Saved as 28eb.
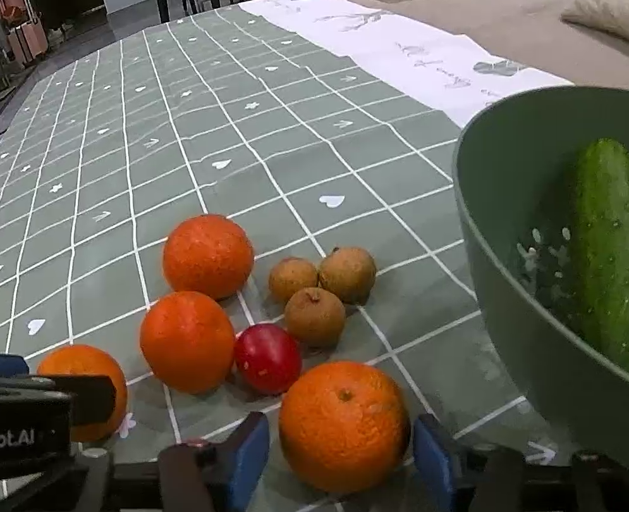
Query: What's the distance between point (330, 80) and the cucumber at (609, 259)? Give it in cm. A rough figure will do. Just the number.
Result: 34
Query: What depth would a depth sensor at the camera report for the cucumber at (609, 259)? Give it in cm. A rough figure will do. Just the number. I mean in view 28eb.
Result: 16
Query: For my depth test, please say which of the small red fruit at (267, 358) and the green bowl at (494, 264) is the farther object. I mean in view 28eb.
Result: small red fruit
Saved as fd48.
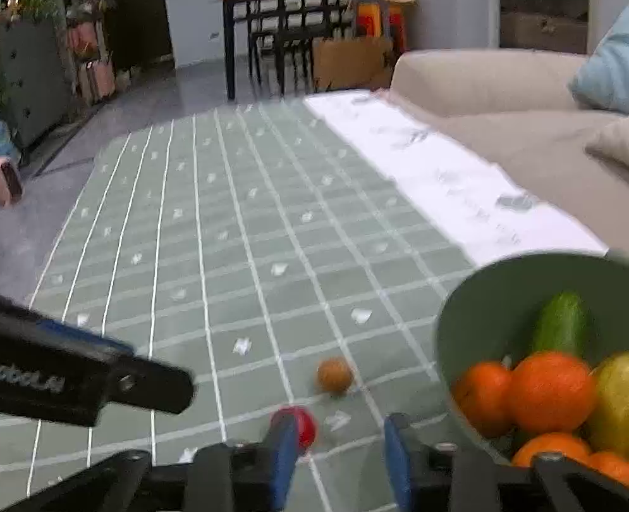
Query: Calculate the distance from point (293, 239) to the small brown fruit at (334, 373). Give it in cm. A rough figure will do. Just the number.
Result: 21
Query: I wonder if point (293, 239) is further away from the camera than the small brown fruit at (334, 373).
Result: Yes.
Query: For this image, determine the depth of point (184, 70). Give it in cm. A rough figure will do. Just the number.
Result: 450
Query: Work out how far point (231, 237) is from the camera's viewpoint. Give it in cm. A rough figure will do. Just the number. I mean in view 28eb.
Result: 22
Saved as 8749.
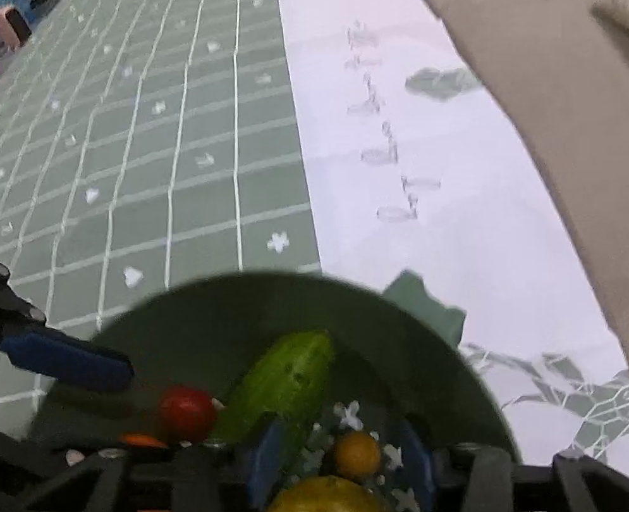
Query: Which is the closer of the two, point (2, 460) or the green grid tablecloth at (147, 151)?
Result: point (2, 460)
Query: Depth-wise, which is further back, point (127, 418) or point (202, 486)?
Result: point (127, 418)
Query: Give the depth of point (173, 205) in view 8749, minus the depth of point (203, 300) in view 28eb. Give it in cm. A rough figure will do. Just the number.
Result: 13
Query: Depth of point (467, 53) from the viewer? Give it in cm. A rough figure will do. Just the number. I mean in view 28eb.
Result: 46
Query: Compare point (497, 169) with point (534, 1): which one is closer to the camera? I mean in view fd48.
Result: point (497, 169)
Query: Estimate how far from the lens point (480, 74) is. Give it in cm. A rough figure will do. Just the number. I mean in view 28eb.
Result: 41
